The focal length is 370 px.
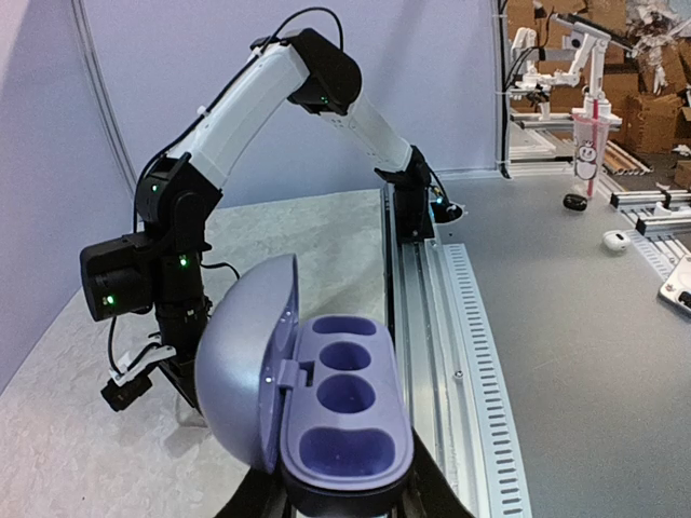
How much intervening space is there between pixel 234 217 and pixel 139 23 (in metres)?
0.58

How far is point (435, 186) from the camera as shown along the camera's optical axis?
2.445 ft

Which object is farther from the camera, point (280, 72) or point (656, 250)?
point (656, 250)

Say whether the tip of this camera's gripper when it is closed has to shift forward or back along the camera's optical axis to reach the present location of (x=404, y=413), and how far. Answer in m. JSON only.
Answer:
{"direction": "back", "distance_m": 0.020}

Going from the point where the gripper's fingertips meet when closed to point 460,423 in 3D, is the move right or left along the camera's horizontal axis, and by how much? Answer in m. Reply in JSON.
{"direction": "right", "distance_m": 0.126}

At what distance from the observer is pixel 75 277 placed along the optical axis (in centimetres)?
72.4

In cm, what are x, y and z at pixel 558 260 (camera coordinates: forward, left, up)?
(53.7, -35.7, -1.1)

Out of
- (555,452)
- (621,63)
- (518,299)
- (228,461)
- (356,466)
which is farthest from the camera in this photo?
(621,63)

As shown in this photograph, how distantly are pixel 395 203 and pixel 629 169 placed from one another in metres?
2.97

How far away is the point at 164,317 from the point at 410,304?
33.1 cm

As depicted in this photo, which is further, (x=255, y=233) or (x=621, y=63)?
(x=621, y=63)

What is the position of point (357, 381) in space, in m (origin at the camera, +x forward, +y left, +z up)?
(0.081, -0.004, -0.029)

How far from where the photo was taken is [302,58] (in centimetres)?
37.4

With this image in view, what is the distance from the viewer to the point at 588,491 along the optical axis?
0.814ft

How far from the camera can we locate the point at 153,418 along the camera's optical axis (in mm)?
409

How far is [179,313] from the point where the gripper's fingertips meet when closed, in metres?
0.30

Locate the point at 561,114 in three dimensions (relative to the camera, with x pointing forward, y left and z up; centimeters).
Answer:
(115.5, -83.0, 52.5)

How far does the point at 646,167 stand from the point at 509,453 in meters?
3.42

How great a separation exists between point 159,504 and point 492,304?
1.637 ft

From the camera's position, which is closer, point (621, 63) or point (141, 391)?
point (141, 391)

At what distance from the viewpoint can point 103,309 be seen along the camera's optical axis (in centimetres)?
27.9

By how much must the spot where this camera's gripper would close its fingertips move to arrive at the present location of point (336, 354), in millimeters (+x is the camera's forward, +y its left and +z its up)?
(0, 2, 27)

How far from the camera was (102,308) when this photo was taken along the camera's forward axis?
27.8 cm

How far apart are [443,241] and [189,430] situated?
505 mm

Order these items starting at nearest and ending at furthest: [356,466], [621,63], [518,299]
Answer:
1. [356,466]
2. [518,299]
3. [621,63]

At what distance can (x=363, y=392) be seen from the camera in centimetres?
8.1

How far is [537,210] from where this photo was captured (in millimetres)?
675
